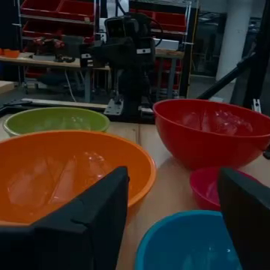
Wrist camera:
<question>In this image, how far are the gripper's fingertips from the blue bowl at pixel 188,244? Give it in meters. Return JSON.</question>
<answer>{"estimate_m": 0.191}</answer>
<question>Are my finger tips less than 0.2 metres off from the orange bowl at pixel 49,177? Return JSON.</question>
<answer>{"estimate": false}</answer>
